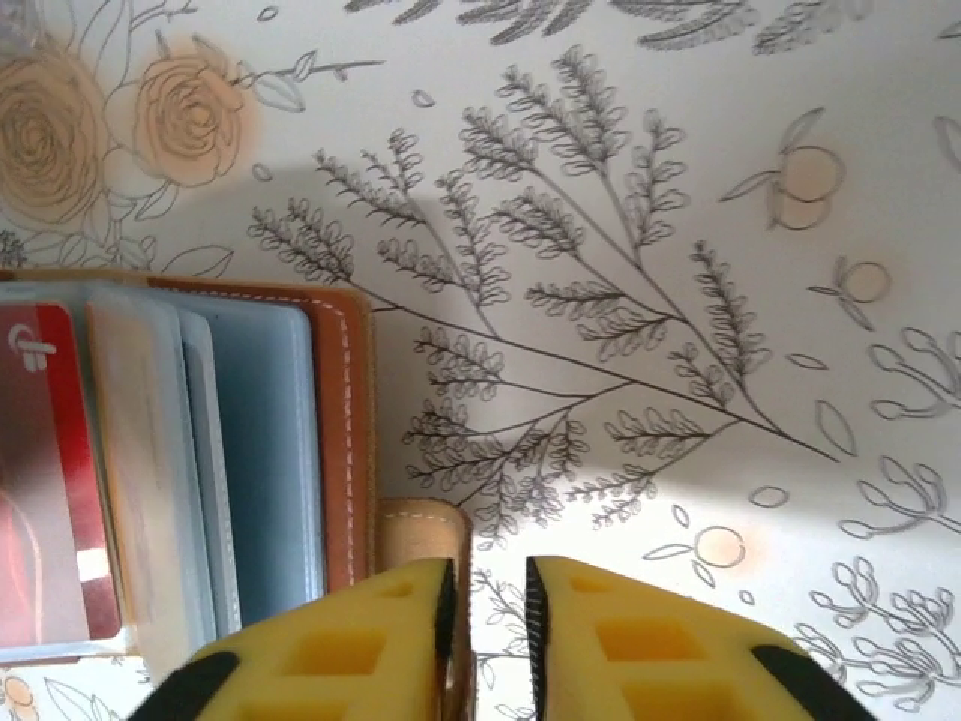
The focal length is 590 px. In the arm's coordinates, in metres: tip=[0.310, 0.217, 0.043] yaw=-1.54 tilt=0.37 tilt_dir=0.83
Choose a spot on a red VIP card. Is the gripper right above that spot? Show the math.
Red VIP card: pixel (68, 567)
Going straight down, the gripper lands at: (528, 506)
Offset right in the picture ≈ -0.101 m
Offset up in the picture ≈ -0.015 m
Picture right, in the arm's axes = (cos(yaw), sin(yaw)) = (cos(-1.54), sin(-1.54)) = (0.031, -1.000)
Picture up, in the arm's axes = (-sin(yaw), cos(yaw)) = (1.000, 0.031)
Move = offset right × picture right + offset up × picture up = -0.101 × (0.031, -1.000) + (-0.015) × (1.000, 0.031) = (-0.018, 0.101) m
Goal = tip + move = (0.310, 0.217) + (-0.018, 0.101) = (0.292, 0.318) m
Length of the move = √((-0.018)² + 0.101²) = 0.103 m
Lined up (within 0.02 m)? 0.103 ≥ 0.02, so no
